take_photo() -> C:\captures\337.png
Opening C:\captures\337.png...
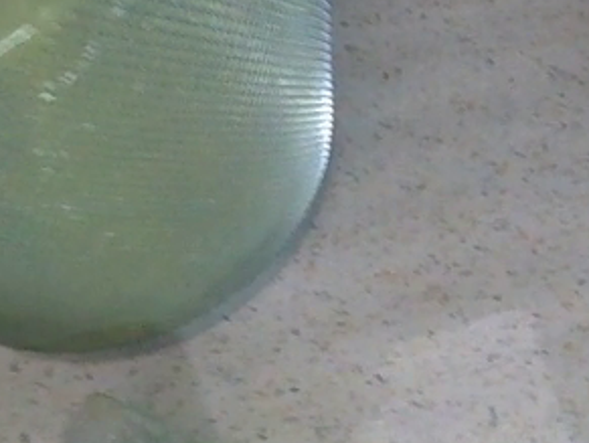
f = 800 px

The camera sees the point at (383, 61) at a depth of 394 millimetres.
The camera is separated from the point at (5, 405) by 342 millimetres.
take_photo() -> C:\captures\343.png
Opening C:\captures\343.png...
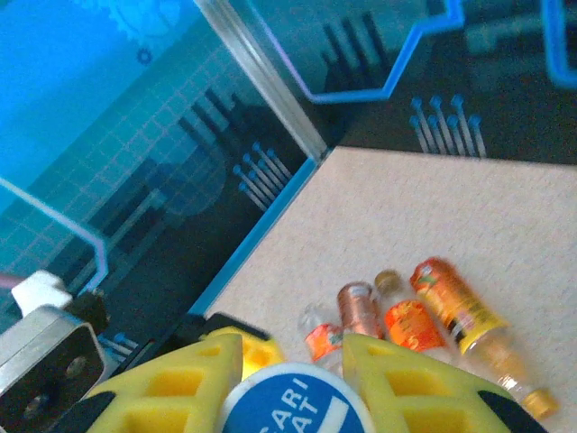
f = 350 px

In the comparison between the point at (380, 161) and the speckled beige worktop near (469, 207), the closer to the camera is the speckled beige worktop near (469, 207).
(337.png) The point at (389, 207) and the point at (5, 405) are 186 millimetres apart.
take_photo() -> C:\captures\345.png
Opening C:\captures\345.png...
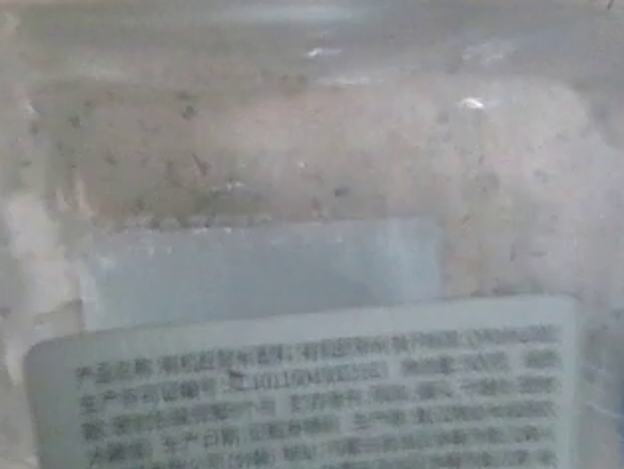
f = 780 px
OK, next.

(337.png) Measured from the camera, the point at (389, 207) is 360 millimetres away.
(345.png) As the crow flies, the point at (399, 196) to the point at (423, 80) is 19 millimetres.
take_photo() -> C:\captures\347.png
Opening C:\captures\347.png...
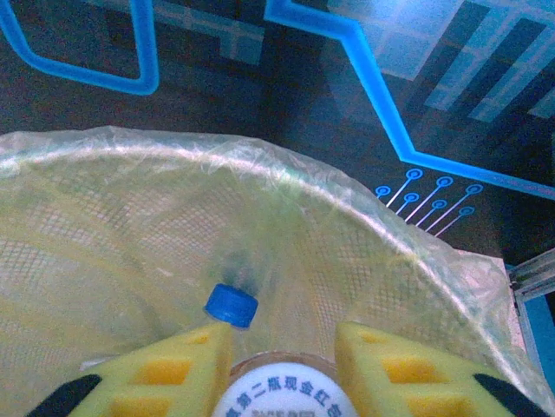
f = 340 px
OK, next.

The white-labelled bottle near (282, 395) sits 67 millimetres from the camera.
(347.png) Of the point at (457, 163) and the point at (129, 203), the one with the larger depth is the point at (457, 163).
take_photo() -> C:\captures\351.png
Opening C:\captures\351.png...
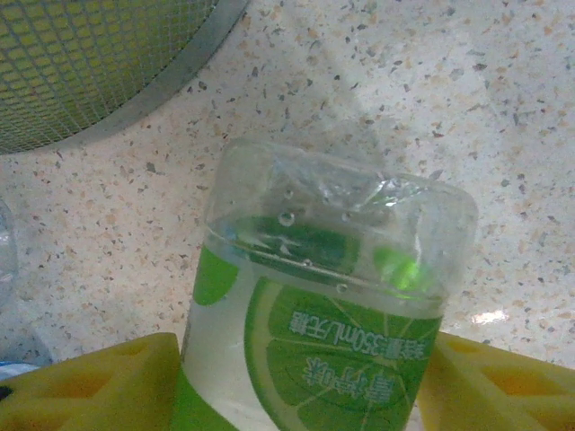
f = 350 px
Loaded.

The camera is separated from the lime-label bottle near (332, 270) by 64 millimetres.
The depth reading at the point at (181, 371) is 77 millimetres.
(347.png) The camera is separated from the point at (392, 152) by 351 millimetres.
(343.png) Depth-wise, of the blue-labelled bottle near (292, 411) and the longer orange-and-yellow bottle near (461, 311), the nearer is the blue-labelled bottle.
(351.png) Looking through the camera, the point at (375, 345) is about 63 millimetres away.
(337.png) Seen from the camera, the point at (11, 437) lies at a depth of 337 millimetres.
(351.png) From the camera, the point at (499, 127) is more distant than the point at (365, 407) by 41 millimetres.
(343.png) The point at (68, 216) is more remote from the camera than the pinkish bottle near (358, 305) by 146 millimetres.
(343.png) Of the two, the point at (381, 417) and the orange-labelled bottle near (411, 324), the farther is the orange-labelled bottle near (411, 324).
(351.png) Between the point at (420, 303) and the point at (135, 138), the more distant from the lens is the point at (135, 138).
